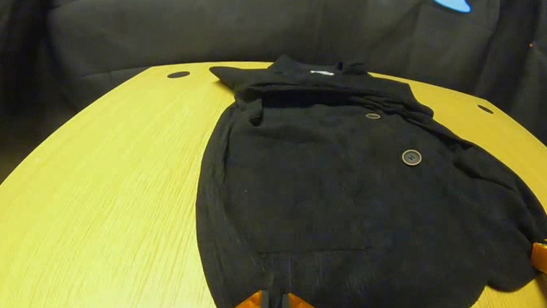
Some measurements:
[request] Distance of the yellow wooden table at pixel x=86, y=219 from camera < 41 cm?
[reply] yes
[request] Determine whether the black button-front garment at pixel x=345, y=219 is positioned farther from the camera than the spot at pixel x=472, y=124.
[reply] no
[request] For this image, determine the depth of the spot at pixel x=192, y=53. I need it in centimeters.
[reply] 65.7 cm from the camera.
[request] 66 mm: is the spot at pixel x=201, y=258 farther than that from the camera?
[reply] yes
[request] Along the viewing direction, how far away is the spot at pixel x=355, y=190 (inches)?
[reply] 8.1 in.
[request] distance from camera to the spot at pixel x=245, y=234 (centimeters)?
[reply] The camera is 16.3 cm from the spot at pixel x=245, y=234.
